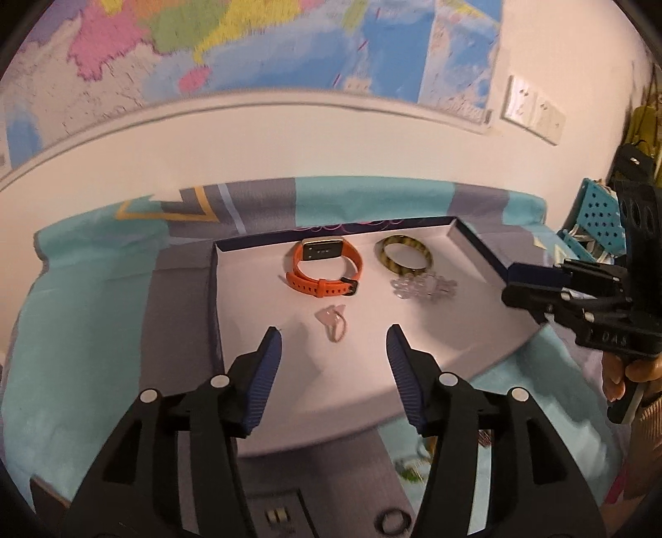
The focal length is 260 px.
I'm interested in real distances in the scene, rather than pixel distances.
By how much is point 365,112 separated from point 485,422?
1.051 ft

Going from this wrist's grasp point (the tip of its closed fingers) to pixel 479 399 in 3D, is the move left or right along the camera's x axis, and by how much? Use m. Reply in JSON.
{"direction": "right", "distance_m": 0.047}

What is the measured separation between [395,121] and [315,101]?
11.0cm

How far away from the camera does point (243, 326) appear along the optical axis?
0.19m

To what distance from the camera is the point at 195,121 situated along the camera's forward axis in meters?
0.22

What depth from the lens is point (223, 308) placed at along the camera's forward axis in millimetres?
201

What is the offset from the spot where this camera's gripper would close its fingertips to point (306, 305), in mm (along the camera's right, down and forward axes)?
(-22, -2, 85)

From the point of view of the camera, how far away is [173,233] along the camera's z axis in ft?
0.91

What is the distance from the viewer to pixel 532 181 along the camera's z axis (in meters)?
0.43

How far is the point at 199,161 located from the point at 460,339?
0.34 meters

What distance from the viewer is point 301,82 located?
227 mm

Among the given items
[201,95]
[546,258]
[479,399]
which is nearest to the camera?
[479,399]

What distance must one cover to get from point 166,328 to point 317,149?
0.26 m

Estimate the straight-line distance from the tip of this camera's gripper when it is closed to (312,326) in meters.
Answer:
0.07

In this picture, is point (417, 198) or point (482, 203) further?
point (482, 203)

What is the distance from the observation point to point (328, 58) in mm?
212

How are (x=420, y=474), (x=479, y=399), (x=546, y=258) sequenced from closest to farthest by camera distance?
1. (x=479, y=399)
2. (x=420, y=474)
3. (x=546, y=258)

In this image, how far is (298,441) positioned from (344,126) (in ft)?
1.03

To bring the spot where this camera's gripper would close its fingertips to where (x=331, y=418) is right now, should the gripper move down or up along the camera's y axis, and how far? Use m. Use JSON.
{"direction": "down", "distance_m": 0.067}

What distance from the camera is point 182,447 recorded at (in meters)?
0.11

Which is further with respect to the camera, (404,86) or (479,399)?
(404,86)

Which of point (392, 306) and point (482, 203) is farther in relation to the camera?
point (482, 203)

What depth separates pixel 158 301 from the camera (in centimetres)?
19.4

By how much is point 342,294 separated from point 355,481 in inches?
6.10

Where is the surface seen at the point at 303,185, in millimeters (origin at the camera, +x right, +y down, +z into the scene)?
(-36, -100, 299)

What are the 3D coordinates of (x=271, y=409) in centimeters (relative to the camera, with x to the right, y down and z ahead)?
(-4.1, 9.5, 14.8)

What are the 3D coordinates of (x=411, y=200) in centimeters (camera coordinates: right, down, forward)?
(11.5, -9.8, 35.2)
